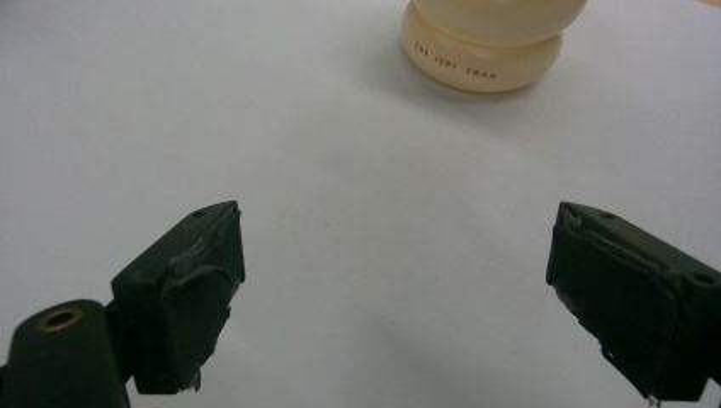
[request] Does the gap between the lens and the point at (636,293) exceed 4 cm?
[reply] Yes.
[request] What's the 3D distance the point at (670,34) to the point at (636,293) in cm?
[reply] 31.6
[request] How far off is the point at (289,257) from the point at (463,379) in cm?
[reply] 8.8
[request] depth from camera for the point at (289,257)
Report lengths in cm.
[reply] 16.8
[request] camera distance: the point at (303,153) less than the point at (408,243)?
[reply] No.
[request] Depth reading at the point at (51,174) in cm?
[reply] 19.2
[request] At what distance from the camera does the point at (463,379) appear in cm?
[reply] 14.1
